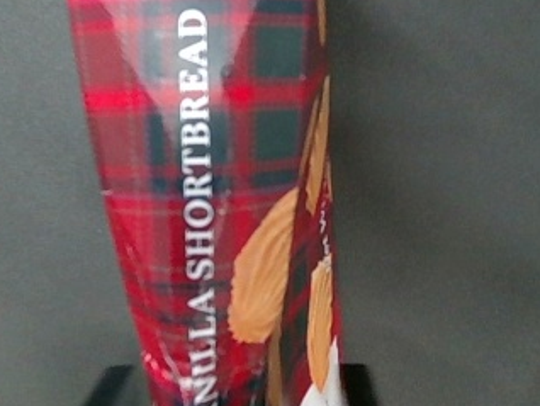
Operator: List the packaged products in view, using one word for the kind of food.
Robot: Shortbread
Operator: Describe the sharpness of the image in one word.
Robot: Blurry
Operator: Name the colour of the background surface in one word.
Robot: Grey
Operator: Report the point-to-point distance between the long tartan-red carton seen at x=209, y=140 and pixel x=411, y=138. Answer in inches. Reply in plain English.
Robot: The distance of the long tartan-red carton seen at x=209, y=140 from pixel x=411, y=138 is about 4.9 inches.
